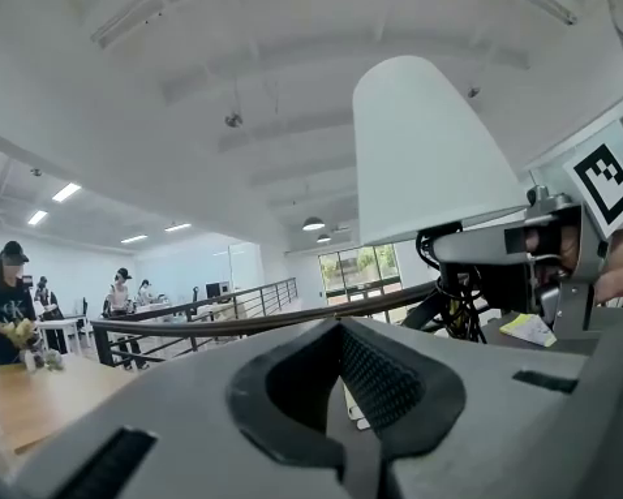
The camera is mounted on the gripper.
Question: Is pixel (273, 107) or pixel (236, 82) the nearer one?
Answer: pixel (236, 82)

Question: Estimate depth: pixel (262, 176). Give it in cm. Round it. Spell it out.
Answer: four hundred fifty centimetres

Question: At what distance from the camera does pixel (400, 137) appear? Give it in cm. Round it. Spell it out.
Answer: thirteen centimetres

